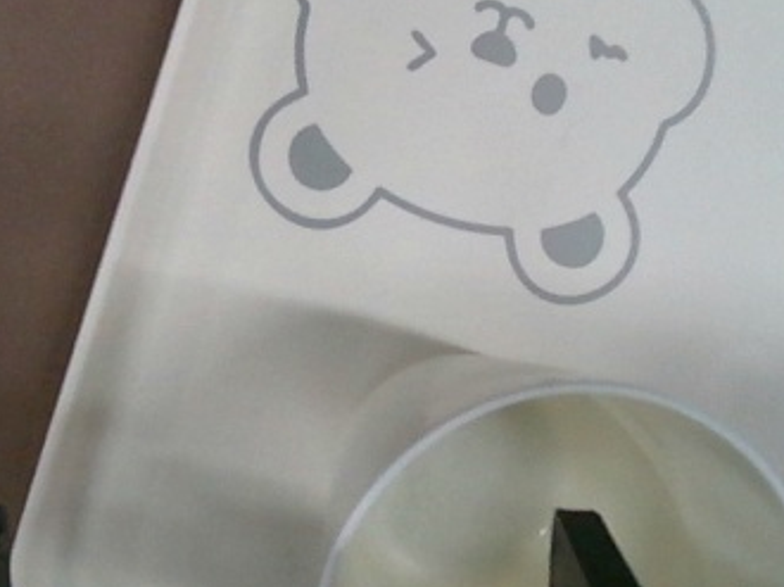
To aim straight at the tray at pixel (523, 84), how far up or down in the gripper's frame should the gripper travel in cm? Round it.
up 9 cm

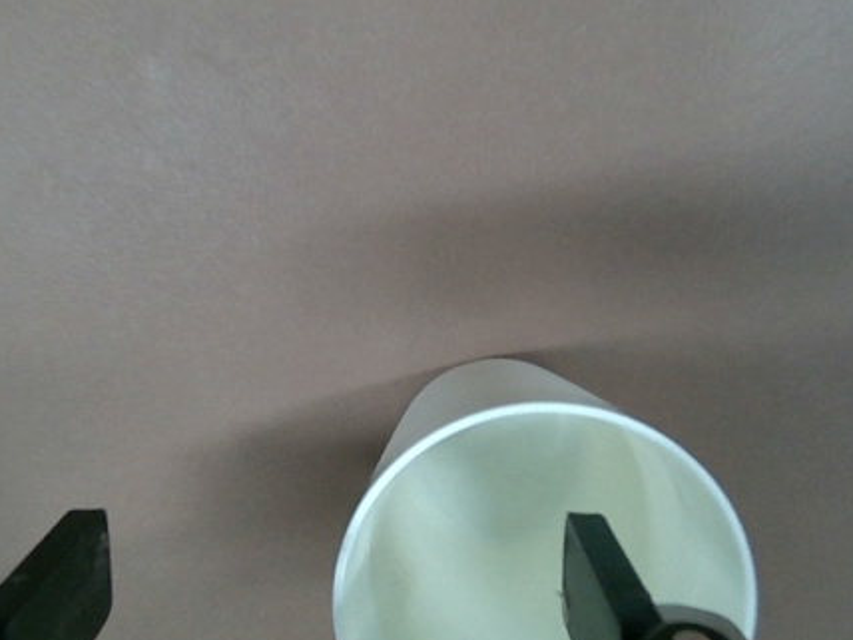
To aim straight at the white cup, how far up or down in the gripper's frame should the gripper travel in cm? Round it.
down 3 cm

